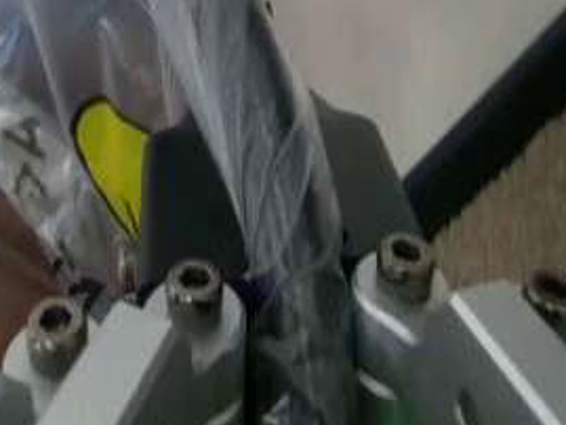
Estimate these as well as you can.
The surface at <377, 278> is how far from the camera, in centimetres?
9.9 cm
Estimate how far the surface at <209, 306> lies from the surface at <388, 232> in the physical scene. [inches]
1.2 in
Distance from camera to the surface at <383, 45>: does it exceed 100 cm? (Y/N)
N
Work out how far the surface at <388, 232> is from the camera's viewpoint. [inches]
4.2 in
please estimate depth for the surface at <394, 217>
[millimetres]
109 mm
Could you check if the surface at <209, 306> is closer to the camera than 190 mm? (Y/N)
Y
